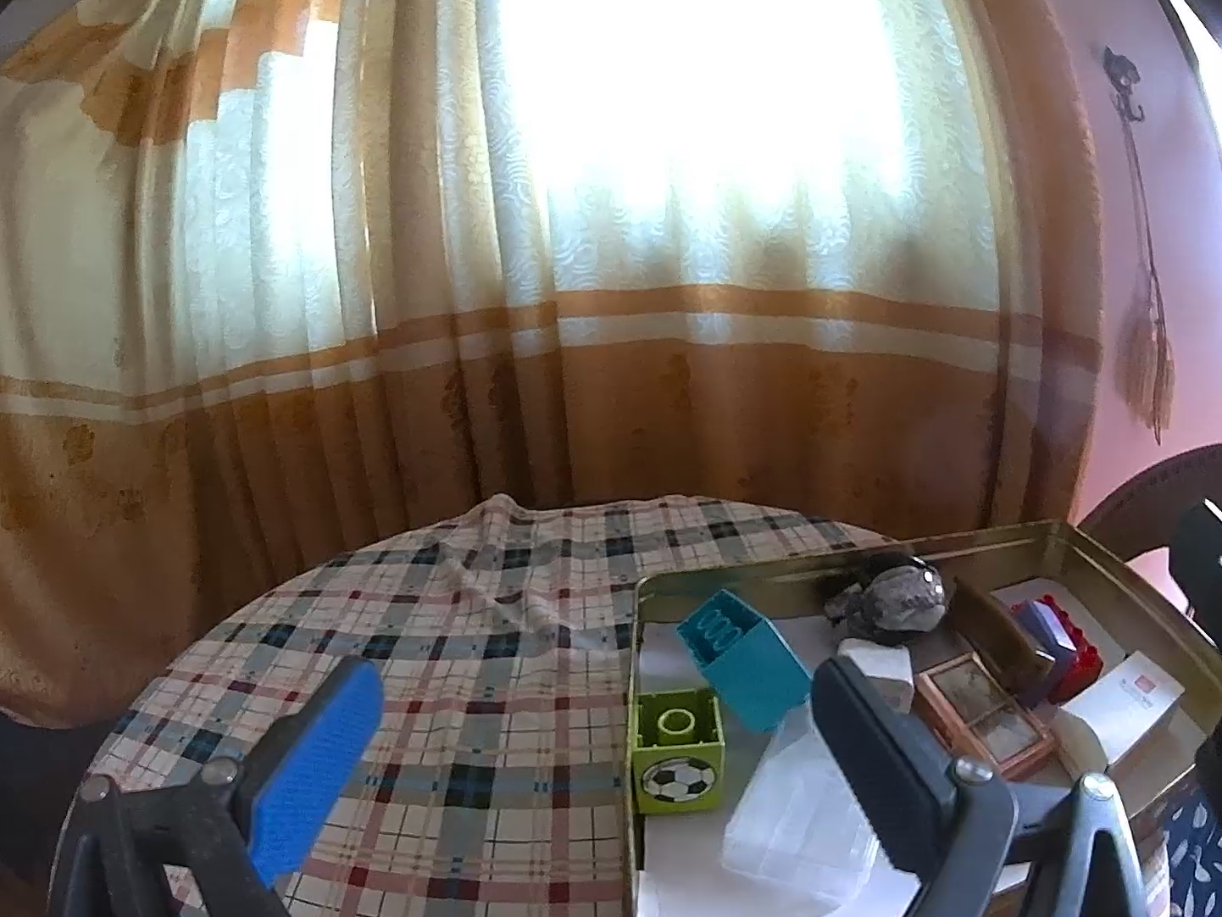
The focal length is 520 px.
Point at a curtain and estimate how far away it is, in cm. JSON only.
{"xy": [357, 273], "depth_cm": 65.7}
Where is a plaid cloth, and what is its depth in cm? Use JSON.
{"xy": [458, 612], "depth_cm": 33.6}
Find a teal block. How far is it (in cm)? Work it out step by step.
Position in the image: (747, 663)
Edges: (711, 687), (780, 634)
Span in pixels = √((780 - 711)² + (687 - 634)²) = 87 px
True span ≈ 3.2 cm
Distance from the camera = focal length × true span / span in pixels = 520 × 3.2 / 87 = 19.1 cm
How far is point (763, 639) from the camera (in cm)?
18.2
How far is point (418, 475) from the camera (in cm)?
72.9
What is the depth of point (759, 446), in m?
0.575
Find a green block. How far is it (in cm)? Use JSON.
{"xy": [679, 756], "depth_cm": 16.3}
